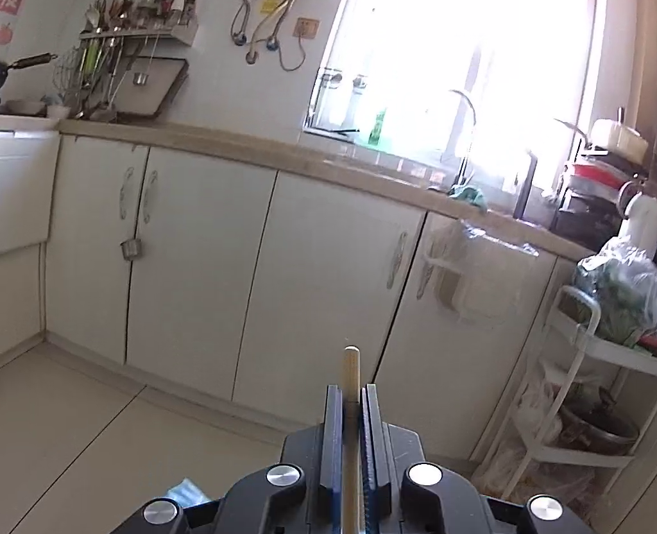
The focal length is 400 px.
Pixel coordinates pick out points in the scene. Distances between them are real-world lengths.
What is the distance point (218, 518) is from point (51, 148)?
1233 millimetres

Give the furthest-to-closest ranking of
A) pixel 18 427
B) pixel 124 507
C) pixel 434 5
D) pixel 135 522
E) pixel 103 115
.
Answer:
pixel 434 5 > pixel 103 115 > pixel 18 427 > pixel 124 507 > pixel 135 522

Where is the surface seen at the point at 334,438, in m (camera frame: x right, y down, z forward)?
(0.001, 0.042, 0.090)

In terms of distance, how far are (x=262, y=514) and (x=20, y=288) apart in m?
1.300

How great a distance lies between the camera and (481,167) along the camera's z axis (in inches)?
55.66

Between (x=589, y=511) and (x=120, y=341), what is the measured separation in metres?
1.491

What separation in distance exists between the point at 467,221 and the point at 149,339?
925 mm

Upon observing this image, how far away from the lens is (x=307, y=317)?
0.989 m

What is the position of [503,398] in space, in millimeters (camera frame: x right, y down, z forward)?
(483, 358, 966)

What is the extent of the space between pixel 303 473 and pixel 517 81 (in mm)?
1676

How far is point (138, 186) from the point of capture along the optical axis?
958 mm

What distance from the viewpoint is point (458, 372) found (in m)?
0.970

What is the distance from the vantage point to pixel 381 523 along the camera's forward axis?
62mm

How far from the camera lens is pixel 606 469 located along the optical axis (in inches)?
31.03

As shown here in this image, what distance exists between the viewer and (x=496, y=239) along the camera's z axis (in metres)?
0.768

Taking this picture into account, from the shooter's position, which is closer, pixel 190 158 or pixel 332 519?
pixel 332 519

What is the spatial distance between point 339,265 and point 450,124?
826mm

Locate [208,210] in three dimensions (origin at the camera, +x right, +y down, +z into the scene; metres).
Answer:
(-0.301, -0.146, 0.957)

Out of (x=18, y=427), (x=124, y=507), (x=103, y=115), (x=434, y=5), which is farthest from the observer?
(x=434, y=5)

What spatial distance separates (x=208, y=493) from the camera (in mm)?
795

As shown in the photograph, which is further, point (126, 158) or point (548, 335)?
point (126, 158)

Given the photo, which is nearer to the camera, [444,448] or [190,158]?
[190,158]

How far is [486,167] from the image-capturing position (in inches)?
55.53
